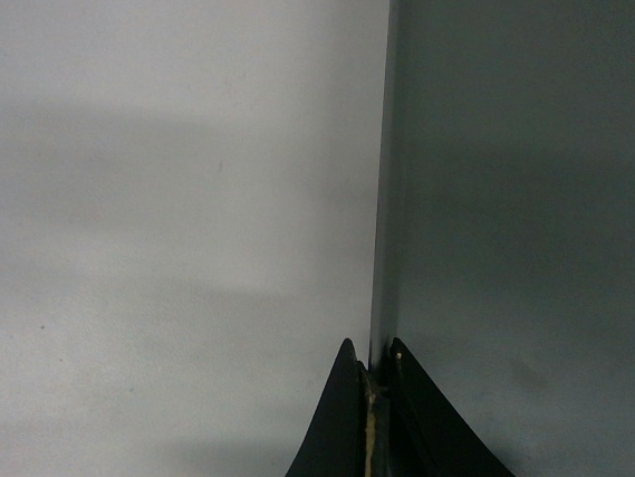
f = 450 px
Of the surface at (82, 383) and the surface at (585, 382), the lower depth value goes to the surface at (585, 382).
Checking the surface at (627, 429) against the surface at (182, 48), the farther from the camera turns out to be the surface at (182, 48).
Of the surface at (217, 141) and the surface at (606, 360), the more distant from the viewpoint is the surface at (217, 141).
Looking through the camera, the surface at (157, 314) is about 13.1 centimetres away.
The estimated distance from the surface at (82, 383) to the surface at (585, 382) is 13.5 centimetres.
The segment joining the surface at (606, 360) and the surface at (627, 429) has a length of 1.7 centimetres.
